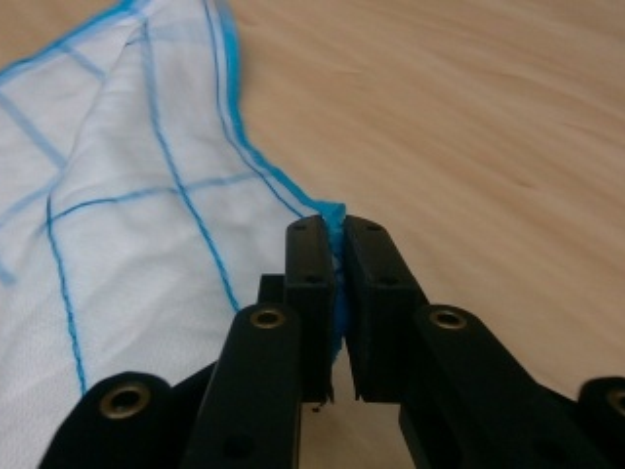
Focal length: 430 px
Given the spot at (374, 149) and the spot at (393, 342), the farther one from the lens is the spot at (374, 149).
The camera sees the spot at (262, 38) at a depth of 10 inches.
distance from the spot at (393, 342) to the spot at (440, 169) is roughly 5 inches
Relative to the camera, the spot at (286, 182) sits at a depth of 7 inches.
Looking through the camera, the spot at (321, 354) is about 3 inches away.
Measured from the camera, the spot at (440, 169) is 8 inches away.
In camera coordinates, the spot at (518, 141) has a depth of 8 inches.
